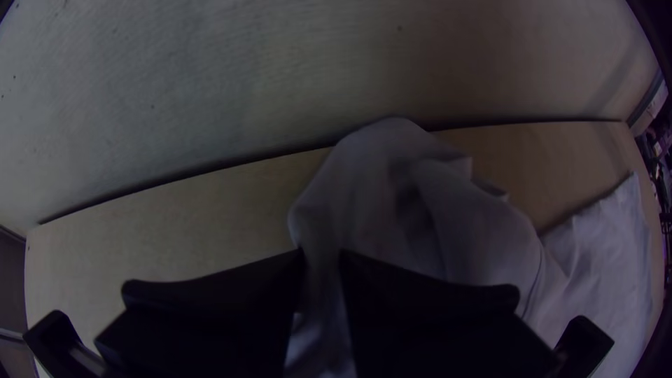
Operator: the depth at the t-shirt at pixel (x=393, y=203) in meters? Number only.
Robot: 0.123
Operator: Find the distance between the spot at pixel (x=435, y=50) and the t-shirt at pixel (x=393, y=203). Use meters. Number only.
Robot: 0.094
Operator: Along the viewing direction, how far away is the spot at pixel (x=425, y=150) in meters? Number only.
Robot: 0.135
Operator: Need the camera-distance difference: the spot at pixel (x=264, y=169) minus the spot at pixel (x=315, y=257). Use meters. Number only.
Robot: 0.036
Operator: how far apart the spot at pixel (x=290, y=113) and the spot at pixel (x=276, y=41)
Use meters. Number only.
Robot: 0.052
Operator: Could you estimate how far the spot at pixel (x=276, y=41) is from the camera in meters? Number only.
Robot: 0.098
Operator: Measure how far the spot at pixel (x=512, y=101) and the spot at pixel (x=425, y=150) are from each other. Use meters. Number only.
Robot: 0.125
